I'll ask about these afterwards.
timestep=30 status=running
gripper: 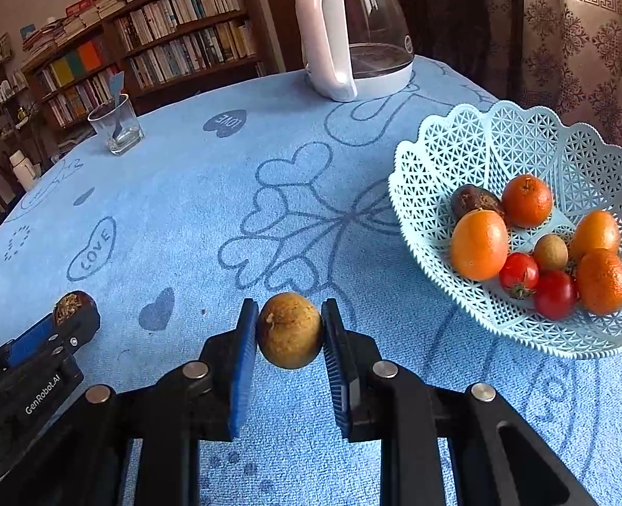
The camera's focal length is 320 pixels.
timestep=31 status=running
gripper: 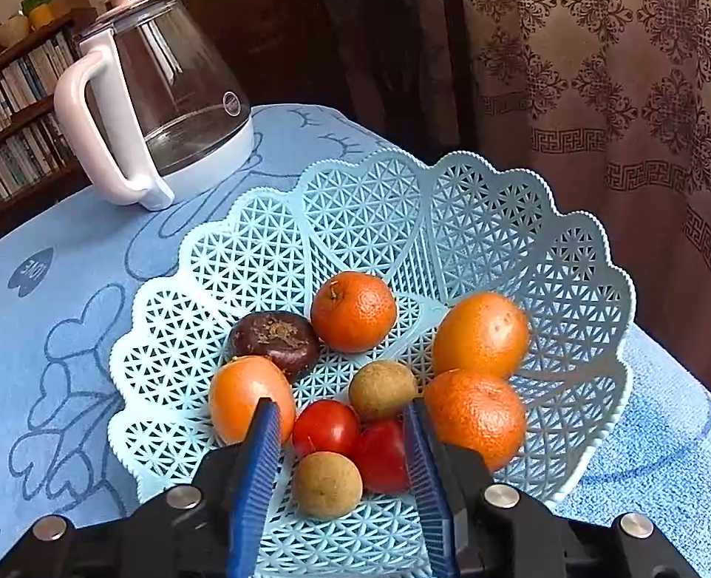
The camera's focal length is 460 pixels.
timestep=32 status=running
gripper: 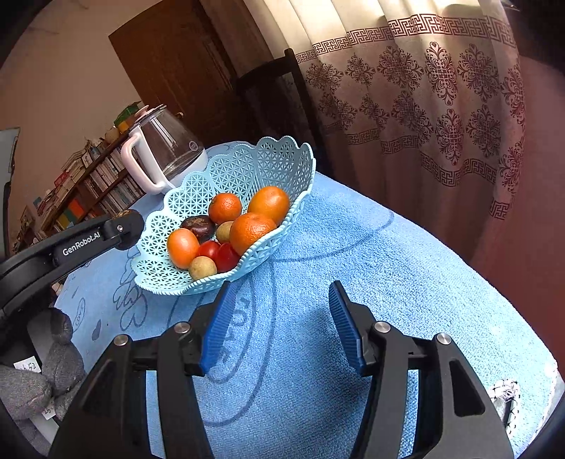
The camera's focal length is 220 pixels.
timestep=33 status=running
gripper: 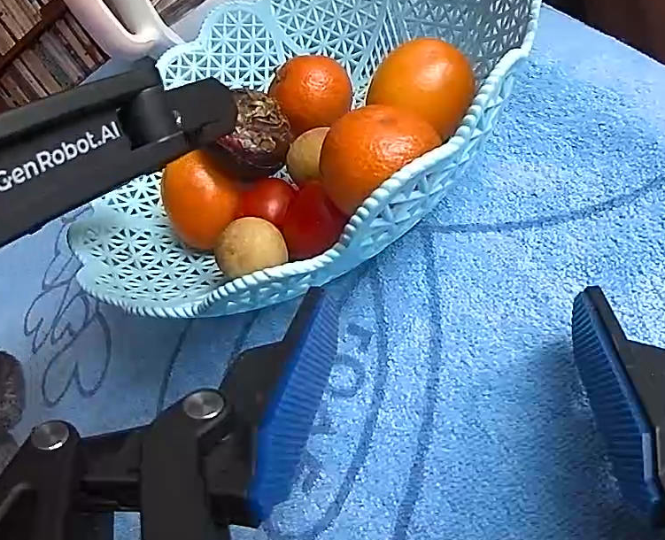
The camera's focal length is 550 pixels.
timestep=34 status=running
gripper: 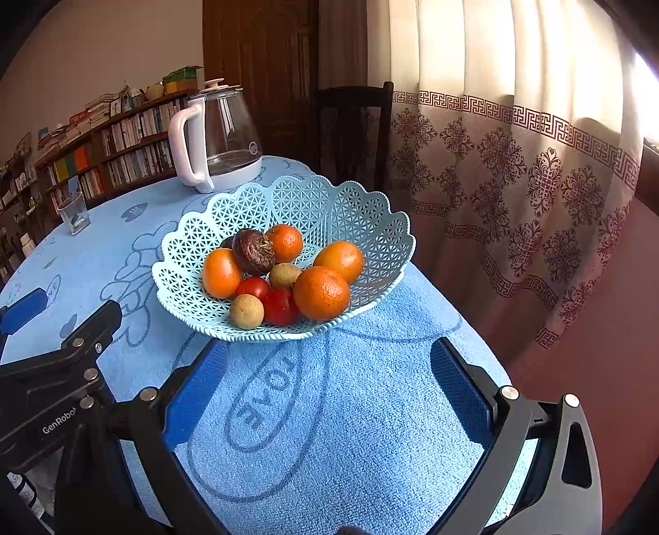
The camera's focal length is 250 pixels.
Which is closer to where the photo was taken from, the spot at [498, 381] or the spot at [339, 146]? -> spot at [498, 381]
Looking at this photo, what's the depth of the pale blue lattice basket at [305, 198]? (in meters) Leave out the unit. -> 0.283
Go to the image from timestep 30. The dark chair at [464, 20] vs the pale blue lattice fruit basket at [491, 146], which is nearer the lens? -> pale blue lattice fruit basket
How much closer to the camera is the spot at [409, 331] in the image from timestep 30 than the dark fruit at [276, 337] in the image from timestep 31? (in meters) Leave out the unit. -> 0.027
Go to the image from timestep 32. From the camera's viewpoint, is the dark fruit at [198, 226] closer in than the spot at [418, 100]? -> yep
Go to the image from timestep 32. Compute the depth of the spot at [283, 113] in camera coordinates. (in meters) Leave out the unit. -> 1.017
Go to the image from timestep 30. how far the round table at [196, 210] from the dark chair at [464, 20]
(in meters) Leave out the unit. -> 1.081
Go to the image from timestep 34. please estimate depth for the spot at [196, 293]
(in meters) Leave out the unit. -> 0.193
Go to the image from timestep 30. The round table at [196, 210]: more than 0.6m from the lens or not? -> nope
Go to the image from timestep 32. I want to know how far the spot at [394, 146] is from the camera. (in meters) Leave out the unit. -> 0.651
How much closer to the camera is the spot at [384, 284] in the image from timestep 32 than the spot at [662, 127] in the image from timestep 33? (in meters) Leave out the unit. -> 0.020
